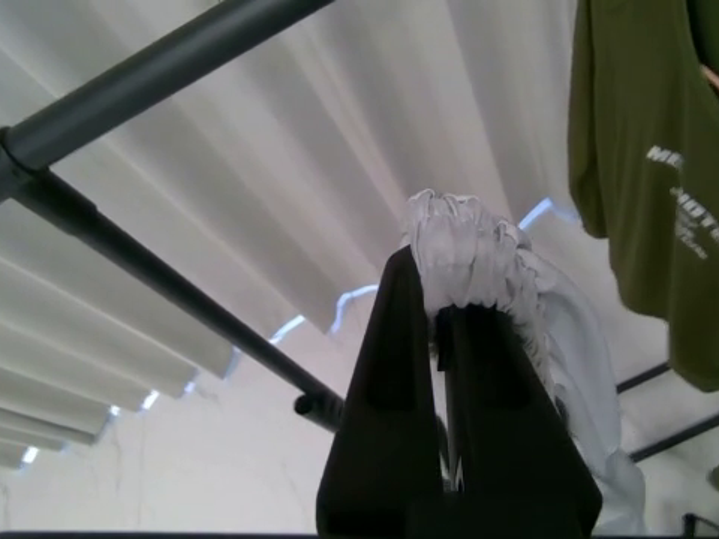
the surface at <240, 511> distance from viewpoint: 52.8 in
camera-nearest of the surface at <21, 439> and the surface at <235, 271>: the surface at <235, 271>
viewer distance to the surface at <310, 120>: 40.0 in
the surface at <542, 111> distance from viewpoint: 44.6 in
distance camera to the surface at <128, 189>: 40.6 in
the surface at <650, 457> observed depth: 39.4 in
